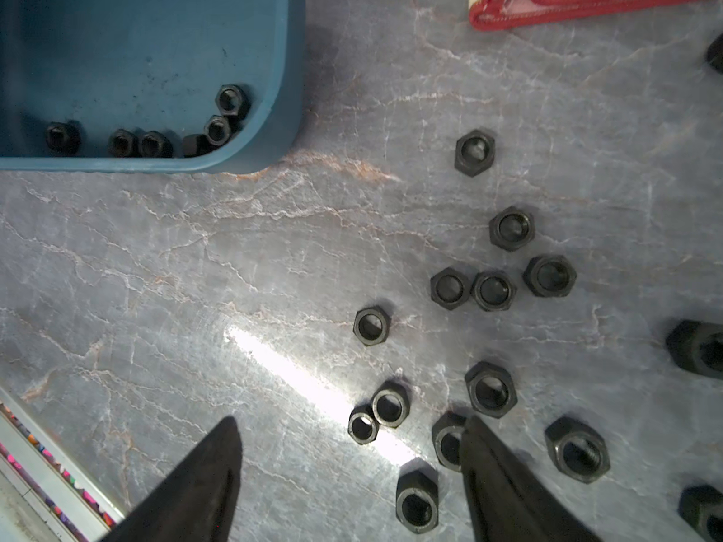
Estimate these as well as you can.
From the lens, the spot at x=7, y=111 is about 7.6 inches away.
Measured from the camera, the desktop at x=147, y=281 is 9.1 inches away.
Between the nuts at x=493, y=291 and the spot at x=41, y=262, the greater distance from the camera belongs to the spot at x=41, y=262.
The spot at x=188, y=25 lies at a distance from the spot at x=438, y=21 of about 6.3 inches.
